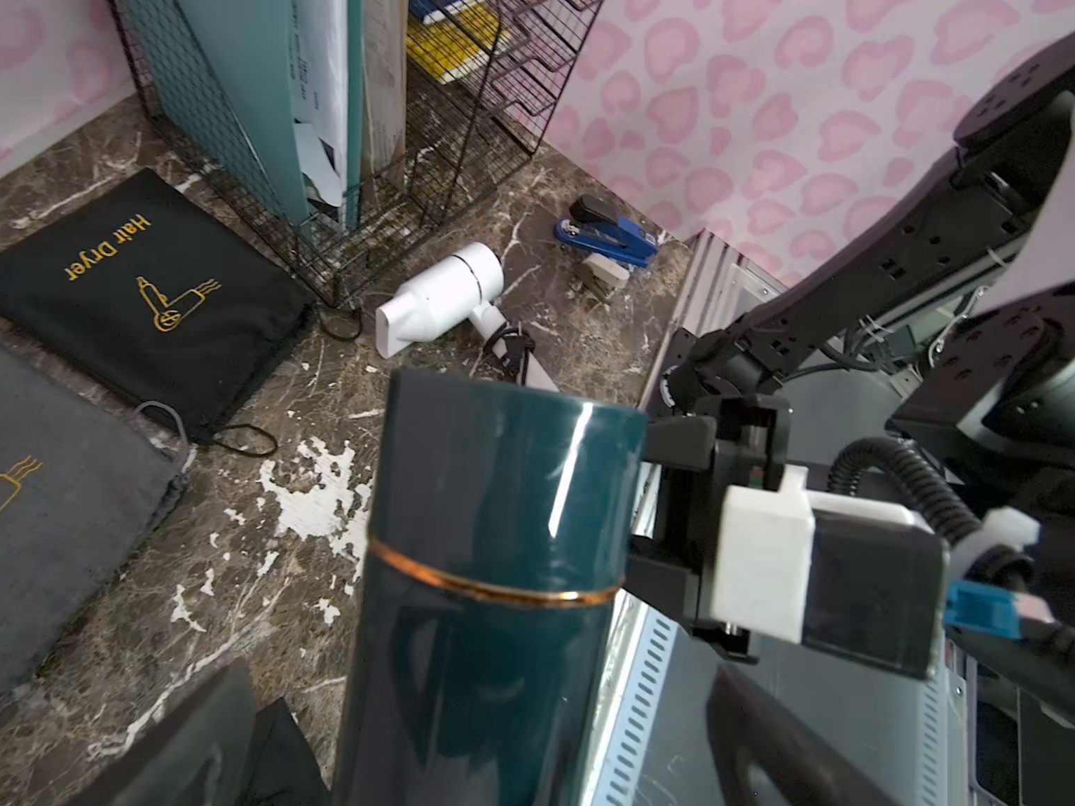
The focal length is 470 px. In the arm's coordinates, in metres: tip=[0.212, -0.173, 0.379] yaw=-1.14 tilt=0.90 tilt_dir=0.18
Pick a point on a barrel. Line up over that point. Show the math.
Barrel: pixel (488, 582)
Where the gripper would land: (475, 685)
Gap right in the picture ≈ -0.003 m
Gap up in the picture ≈ 0.017 m
Picture right, in the arm's axes = (cos(yaw), sin(yaw)) = (cos(-1.14), sin(-1.14)) = (0.418, -0.909)
Picture up, in the arm's axes = (-sin(yaw), cos(yaw)) = (0.909, 0.418)
Move = gap right × picture right + gap up × picture up = -0.003 × (0.418, -0.909) + 0.017 × (0.909, 0.418) = (0.014, 0.010) m
Target = tip + move = (0.212, -0.173) + (0.014, 0.010) = (0.226, -0.163) m
Length of the move = √(0.014² + 0.010²) = 0.017 m
Lined up before moving (within 0.02 m)? 0.017 < 0.02, so yes
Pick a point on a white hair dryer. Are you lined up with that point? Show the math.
White hair dryer: pixel (444, 298)
Where the gripper would land: (475, 685)
Gap right in the picture ≈ 0.061 m (measured parallel to the ground, though from here the point appears left of the landing spot)
Gap up in the picture ≈ 0.312 m
Picture right, in the arm's axes = (cos(yaw), sin(yaw)) = (cos(-1.14), sin(-1.14)) = (0.418, -0.909)
Picture up, in the arm's axes = (-sin(yaw), cos(yaw)) = (0.909, 0.418)
Move = gap right × picture right + gap up × picture up = 0.061 × (0.418, -0.909) + 0.312 × (0.909, 0.418) = (0.309, 0.075) m
Target = tip + move = (0.212, -0.173) + (0.309, 0.075) = (0.521, -0.098) m
Length of the move = √(0.309² + 0.075²) = 0.318 m
Lined up (within 0.02 m)? 0.318 ≥ 0.02, so no
